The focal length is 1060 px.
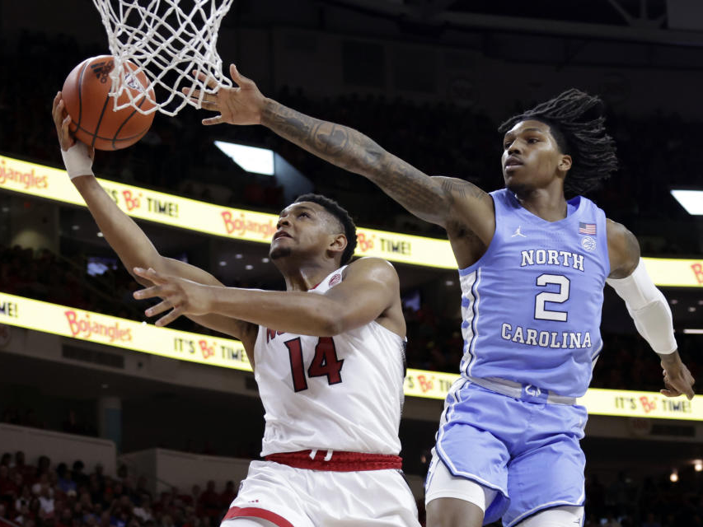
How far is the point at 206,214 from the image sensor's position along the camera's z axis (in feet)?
59.5

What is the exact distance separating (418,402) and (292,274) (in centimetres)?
1696

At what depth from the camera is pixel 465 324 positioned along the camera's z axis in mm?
4057

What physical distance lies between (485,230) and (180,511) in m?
11.3

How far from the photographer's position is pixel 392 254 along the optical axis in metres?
19.6

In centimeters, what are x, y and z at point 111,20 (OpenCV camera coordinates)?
(-96, -97, 426)

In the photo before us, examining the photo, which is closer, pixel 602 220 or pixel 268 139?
pixel 602 220

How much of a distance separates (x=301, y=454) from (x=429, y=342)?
54.5 feet

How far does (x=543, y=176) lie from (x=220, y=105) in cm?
129

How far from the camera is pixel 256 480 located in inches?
145

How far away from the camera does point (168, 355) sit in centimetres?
1722

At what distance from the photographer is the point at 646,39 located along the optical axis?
21.6m

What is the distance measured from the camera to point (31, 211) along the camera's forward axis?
18895 mm

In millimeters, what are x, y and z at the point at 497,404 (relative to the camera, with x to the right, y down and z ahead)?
(527, 511, 3839)

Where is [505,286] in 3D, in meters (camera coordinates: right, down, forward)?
(0.57, 0.08, 3.96)

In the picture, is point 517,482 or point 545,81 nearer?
point 517,482

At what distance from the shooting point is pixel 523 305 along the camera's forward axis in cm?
391

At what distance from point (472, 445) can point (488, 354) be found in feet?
1.22

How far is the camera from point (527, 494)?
12.2ft

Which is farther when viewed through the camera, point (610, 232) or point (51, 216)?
point (51, 216)

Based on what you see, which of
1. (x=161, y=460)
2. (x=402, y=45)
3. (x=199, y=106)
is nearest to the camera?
(x=199, y=106)

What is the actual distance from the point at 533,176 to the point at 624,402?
56.0 ft

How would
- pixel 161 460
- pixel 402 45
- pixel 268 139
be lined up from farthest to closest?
pixel 402 45, pixel 268 139, pixel 161 460
